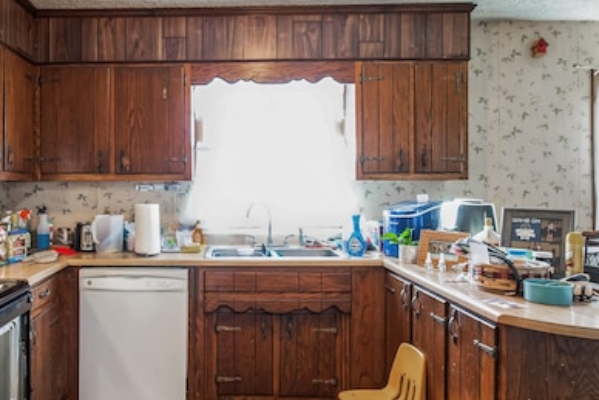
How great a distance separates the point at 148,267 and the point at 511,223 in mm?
1900

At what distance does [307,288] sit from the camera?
9.48 feet

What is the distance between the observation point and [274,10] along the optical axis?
3.18 m

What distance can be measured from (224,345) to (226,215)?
0.94 metres

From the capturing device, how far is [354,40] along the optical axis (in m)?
3.24

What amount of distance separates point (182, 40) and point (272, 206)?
1.24m

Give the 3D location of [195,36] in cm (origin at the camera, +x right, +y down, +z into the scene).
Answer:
(-68, -105, 315)

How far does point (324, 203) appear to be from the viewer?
137 inches

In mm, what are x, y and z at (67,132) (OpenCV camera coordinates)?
(-1533, -448, 3091)

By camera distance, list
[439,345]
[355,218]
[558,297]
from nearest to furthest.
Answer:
[558,297] < [439,345] < [355,218]

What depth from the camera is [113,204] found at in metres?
3.35

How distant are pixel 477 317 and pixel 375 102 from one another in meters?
1.75

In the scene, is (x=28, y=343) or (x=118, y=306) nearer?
(x=28, y=343)

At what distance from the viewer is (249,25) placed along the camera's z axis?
125 inches

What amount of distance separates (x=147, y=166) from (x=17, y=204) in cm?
104

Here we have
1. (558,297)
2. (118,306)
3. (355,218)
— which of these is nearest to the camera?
(558,297)

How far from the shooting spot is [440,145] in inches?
131

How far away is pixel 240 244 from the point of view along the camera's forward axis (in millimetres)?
3421

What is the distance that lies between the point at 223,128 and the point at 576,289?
89.1 inches

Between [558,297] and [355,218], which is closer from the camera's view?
[558,297]

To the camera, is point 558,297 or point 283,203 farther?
point 283,203

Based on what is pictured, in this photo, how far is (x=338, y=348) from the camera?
2.92 meters

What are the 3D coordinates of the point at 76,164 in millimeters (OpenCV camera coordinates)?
(-1472, -234, 3093)
